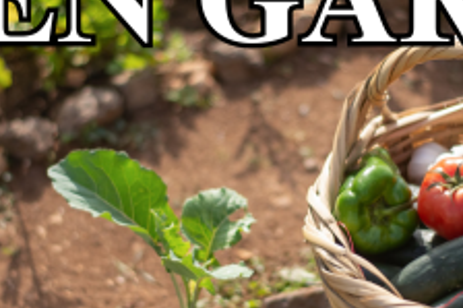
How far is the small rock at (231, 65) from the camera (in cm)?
383.0
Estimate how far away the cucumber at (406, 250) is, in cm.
242.9
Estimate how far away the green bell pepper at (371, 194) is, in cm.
237.3
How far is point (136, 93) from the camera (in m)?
3.701
